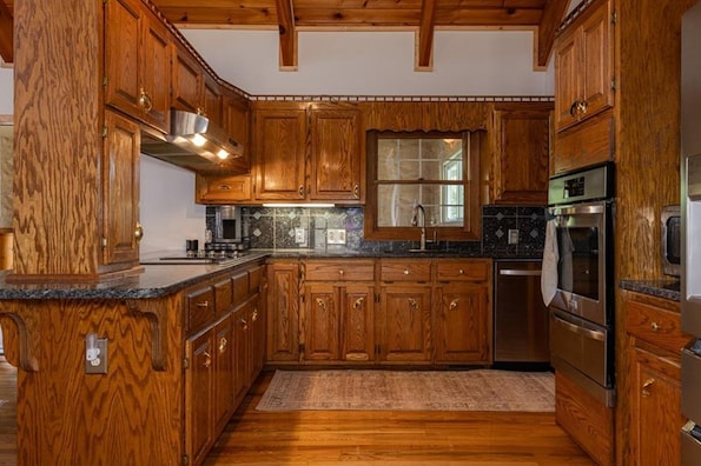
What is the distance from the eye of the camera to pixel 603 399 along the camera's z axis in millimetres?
2029

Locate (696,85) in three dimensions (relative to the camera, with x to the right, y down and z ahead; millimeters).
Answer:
(1095, -467, 1411)

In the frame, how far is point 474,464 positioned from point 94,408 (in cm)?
171

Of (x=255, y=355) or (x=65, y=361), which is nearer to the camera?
(x=65, y=361)

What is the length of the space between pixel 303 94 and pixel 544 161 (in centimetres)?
224

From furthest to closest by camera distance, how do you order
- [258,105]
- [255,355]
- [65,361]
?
1. [258,105]
2. [255,355]
3. [65,361]

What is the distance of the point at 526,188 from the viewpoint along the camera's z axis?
3871 mm

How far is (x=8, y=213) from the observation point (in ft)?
13.2

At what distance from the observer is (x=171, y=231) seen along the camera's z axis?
13.3 ft

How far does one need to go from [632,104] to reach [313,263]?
2.46 metres

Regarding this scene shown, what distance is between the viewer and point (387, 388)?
3247 millimetres

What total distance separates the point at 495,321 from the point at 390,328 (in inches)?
34.1

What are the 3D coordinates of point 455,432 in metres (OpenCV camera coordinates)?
(0.60, 1.13, 2.55)

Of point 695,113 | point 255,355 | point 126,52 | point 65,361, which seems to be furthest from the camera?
point 255,355

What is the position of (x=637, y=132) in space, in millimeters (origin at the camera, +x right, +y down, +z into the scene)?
(1280, -449, 1991)

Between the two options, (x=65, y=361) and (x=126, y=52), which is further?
(x=126, y=52)

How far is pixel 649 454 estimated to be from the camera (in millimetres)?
1744

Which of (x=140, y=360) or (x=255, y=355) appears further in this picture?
(x=255, y=355)

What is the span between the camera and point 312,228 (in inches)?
167

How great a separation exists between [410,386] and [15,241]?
2.57m

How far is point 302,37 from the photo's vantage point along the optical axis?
13.9 ft

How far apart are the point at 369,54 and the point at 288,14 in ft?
2.71

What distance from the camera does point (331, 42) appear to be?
14.0 ft
